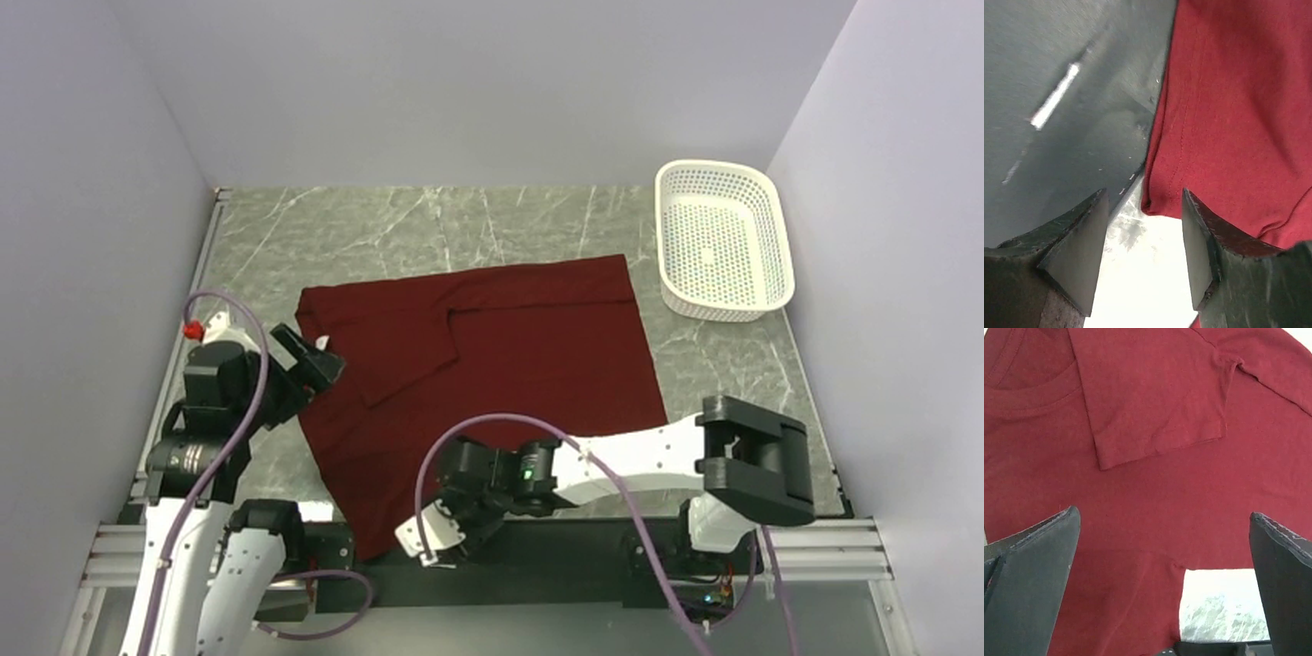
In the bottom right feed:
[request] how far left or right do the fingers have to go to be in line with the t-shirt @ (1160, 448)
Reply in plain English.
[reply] Measured sideways from the fingers, the position of the t-shirt @ (1160, 448) is 14 mm to the left.
